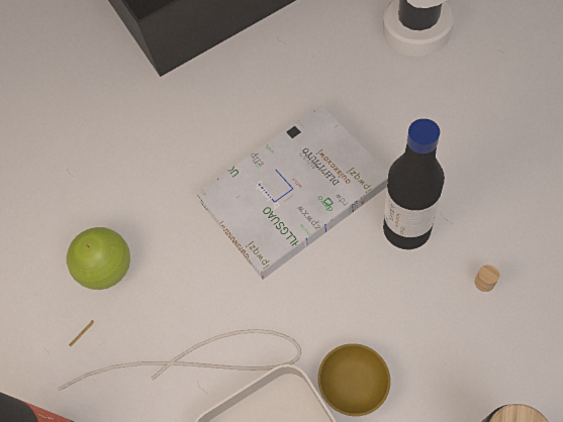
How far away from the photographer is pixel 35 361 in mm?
834

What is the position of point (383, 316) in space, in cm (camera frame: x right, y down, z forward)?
(12.3, 12.7, 81.8)

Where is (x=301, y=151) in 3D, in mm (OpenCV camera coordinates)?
(27, -79, 899)

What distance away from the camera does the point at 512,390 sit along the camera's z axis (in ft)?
2.521

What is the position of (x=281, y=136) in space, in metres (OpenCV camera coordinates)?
(0.000, -0.101, 0.912)

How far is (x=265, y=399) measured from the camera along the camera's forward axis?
30.92 inches

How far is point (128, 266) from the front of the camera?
846mm

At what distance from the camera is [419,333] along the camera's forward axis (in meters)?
0.805

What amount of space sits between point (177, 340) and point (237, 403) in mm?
109

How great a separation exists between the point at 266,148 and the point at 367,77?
7.53 inches

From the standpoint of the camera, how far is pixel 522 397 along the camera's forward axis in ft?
2.508

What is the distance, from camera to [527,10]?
39.08 inches

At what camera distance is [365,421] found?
0.768 meters

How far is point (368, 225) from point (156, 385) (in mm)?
333

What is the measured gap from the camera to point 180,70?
3.313 feet
